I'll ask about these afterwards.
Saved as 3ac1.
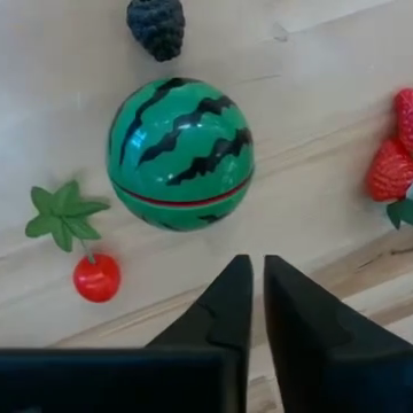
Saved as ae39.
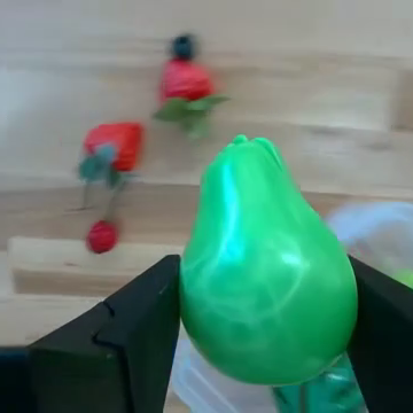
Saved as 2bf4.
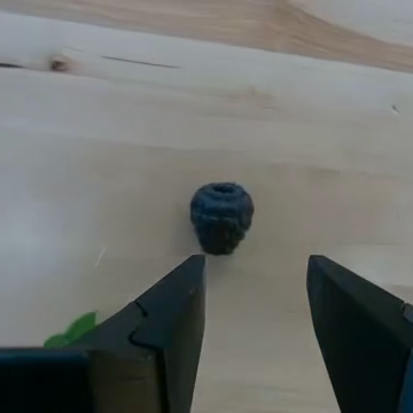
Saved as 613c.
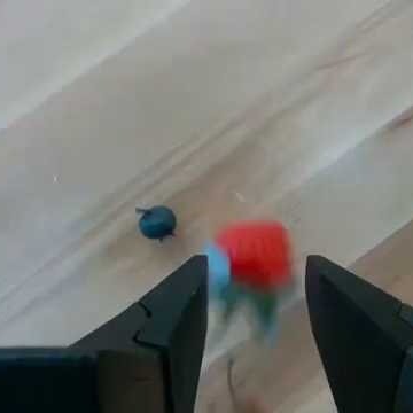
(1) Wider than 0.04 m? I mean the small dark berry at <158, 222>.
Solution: No.
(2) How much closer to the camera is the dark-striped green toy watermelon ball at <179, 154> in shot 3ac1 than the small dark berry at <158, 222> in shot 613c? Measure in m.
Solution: 0.021 m.
